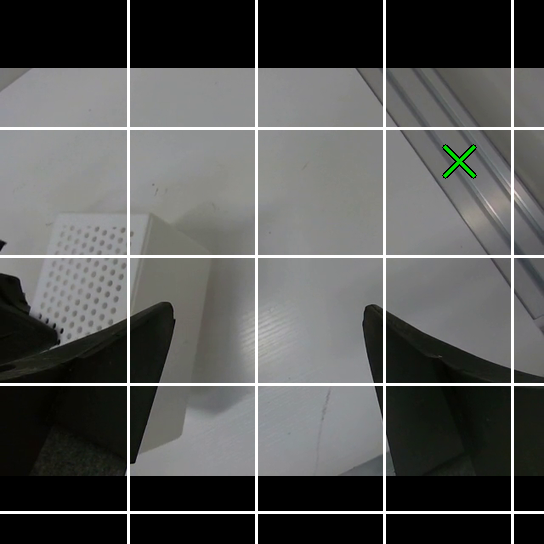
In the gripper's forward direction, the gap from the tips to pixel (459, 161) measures 24.2 cm.
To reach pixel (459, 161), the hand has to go right.
